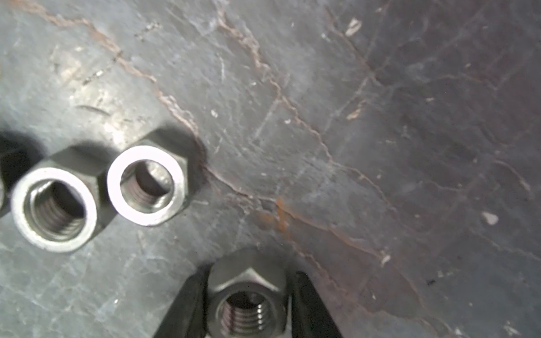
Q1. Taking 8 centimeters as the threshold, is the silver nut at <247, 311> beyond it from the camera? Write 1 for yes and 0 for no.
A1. 1

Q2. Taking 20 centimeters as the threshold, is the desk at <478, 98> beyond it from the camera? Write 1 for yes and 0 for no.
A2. 0

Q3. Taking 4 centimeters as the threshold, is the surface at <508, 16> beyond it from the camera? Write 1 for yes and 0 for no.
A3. 1

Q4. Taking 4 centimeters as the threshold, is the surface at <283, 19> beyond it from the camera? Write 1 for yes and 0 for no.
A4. 1

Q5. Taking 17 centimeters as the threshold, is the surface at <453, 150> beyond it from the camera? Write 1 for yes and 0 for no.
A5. 0

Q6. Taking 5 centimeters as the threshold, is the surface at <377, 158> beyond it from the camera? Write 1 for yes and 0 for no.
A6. 1

